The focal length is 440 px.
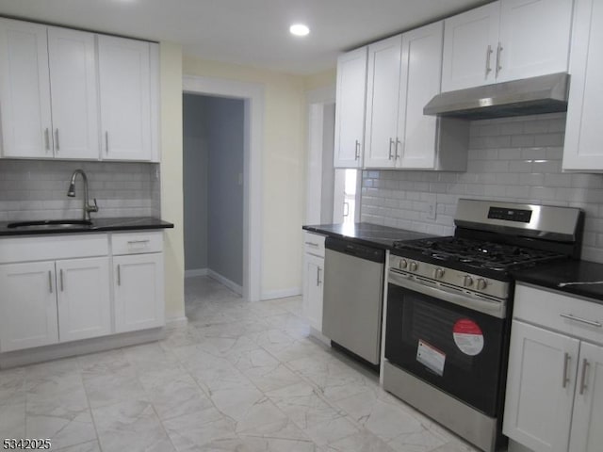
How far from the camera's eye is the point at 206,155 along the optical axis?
5.56 m

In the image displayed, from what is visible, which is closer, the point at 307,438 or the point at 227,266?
the point at 307,438

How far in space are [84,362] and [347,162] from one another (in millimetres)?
2488

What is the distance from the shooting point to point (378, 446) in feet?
7.39

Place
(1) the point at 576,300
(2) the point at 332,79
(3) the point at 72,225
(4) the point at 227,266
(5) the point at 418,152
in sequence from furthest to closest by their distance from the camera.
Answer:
1. (4) the point at 227,266
2. (2) the point at 332,79
3. (3) the point at 72,225
4. (5) the point at 418,152
5. (1) the point at 576,300

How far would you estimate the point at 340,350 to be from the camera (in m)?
3.37

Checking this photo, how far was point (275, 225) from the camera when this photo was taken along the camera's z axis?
471 centimetres

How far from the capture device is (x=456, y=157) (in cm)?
293

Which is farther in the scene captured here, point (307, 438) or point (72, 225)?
point (72, 225)

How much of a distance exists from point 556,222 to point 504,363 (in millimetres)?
851

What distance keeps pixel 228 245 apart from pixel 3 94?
2.69 metres

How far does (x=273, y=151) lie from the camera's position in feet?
15.1

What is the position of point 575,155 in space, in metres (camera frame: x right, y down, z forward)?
(1.32, -0.34, 2.12)

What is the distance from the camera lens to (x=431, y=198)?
3246mm

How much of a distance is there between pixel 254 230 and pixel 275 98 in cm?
137

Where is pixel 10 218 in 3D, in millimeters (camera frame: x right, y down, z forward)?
(-2256, -55, 3430)

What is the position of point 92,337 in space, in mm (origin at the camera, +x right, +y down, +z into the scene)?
(-1560, 835, 3303)

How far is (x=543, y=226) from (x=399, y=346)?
1076mm

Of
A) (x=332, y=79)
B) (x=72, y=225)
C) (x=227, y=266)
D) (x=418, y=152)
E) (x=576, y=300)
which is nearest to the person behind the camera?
(x=576, y=300)

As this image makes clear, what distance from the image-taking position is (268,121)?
4520 millimetres

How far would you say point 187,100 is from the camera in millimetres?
5355

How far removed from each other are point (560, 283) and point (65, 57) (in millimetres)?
3474

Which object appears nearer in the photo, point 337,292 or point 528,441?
point 528,441
